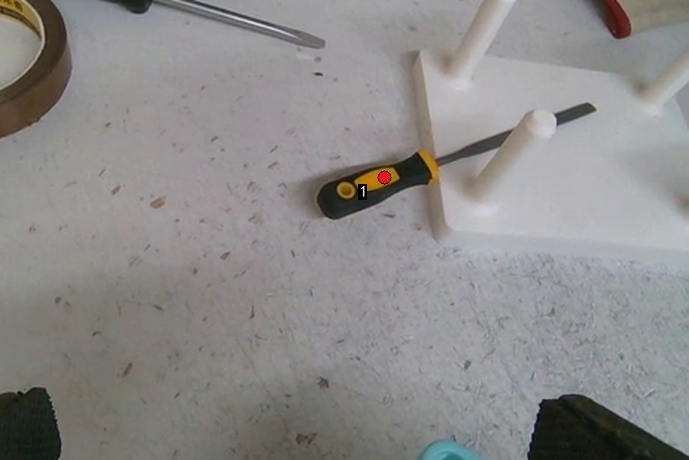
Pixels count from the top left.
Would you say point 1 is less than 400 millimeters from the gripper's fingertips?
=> Yes.
